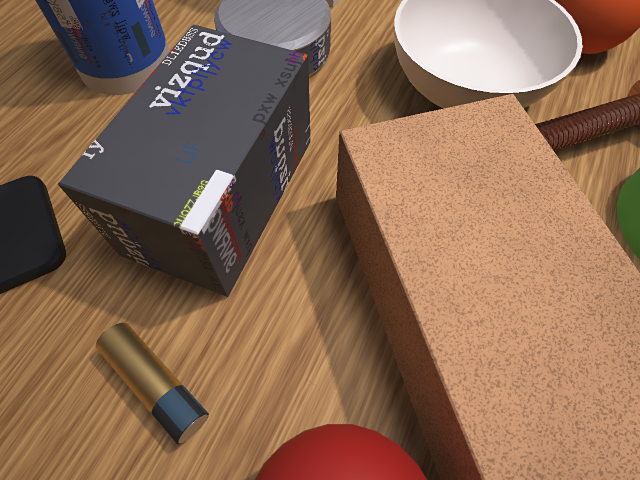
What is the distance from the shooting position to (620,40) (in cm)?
31.4

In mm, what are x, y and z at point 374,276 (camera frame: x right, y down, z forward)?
(28, 19, 229)

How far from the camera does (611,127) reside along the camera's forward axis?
0.28 meters

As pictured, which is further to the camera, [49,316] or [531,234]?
[49,316]

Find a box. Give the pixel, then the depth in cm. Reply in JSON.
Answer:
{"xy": [198, 157], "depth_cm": 20.3}

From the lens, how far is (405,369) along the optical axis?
0.21 m

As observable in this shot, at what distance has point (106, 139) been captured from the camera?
0.21 meters

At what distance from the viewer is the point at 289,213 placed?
27.3 centimetres

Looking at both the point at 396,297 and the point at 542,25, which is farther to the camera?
the point at 542,25

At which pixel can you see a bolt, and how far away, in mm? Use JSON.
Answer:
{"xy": [593, 121], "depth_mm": 275}

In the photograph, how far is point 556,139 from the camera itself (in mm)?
271

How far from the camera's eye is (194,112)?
8.56 inches

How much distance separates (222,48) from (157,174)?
89 millimetres

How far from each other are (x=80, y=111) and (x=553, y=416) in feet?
1.11

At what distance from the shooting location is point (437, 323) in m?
0.18

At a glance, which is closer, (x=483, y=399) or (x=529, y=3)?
(x=483, y=399)

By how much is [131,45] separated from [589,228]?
0.971ft

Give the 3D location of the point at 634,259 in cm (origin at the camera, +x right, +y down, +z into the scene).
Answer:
(18.4, 1.1, 25.7)

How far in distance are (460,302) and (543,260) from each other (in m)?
0.04
